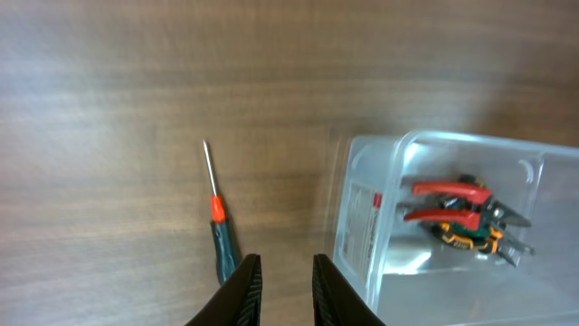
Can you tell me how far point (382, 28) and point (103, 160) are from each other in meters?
0.290

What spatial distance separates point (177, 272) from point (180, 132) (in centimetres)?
13.4

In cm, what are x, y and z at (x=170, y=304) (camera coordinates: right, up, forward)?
(-11.7, -13.7, 28.5)

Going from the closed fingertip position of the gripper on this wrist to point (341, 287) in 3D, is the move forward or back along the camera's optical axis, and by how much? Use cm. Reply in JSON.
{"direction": "back", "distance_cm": 2.6}

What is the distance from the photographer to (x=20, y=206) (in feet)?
0.777

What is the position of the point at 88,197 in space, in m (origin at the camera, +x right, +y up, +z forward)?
(-0.173, -0.029, 0.249)

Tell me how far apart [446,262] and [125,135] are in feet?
1.290

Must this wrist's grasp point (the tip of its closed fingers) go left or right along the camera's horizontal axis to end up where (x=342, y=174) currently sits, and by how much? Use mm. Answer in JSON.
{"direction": "right", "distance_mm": 56}

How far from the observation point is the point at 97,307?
266 mm

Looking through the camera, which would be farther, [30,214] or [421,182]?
[421,182]

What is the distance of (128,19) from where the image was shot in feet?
0.774

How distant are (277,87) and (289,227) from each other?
5.58 inches

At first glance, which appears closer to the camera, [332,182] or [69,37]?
[69,37]

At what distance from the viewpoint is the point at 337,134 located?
0.303 meters

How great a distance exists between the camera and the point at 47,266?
0.249 meters

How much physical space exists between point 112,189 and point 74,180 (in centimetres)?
3.0

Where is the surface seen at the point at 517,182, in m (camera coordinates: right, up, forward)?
(0.302, -0.024, 0.385)

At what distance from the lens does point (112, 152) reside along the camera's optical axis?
24.9cm

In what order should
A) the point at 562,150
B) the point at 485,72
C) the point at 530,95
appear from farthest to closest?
1. the point at 530,95
2. the point at 485,72
3. the point at 562,150

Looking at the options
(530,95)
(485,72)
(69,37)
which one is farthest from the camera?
(530,95)

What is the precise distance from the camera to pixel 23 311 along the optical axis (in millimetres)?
250

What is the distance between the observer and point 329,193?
312 millimetres

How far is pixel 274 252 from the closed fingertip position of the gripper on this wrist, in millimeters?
219

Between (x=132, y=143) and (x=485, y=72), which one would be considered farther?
(x=485, y=72)

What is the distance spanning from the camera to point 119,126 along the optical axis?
24.7cm

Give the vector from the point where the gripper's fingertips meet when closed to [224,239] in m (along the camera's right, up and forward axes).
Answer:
(-0.060, -0.036, 0.177)
